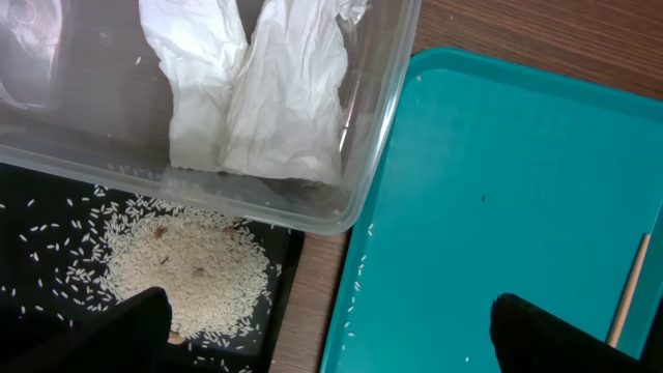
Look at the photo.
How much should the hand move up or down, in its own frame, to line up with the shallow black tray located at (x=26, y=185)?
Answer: Move the gripper 4.9 cm down.
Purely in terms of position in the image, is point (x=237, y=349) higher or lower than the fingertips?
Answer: Point (x=237, y=349) is lower in the image.
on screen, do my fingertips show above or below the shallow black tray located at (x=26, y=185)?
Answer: In the photo, the fingertips are below the shallow black tray located at (x=26, y=185).
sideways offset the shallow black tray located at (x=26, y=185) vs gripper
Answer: 25.5 cm left, more or less.
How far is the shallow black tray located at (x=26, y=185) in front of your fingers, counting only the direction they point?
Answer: It's 17.8 cm.
